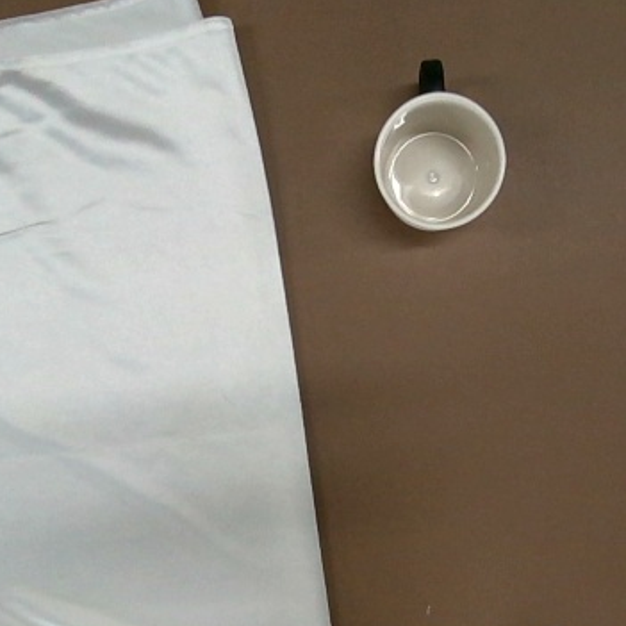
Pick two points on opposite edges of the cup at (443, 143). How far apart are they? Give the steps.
Actual size ≈ 10.3 cm
Endpoints: (386, 198), (482, 108)
Apparent size = √((482 − 386)² + (198 − 108)²) = 132 px
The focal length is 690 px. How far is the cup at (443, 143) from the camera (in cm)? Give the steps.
Distance from the camera = focal length × actual size / apparent size = 690 × 10.3 / 132 = 53.8 cm
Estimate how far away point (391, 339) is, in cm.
59.8
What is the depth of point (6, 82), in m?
0.571
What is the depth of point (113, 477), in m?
0.624
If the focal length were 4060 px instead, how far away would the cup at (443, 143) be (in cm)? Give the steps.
Distance from the camera = focal length × actual size / apparent size = 4060 × 10.3 / 132 = 316.8 cm
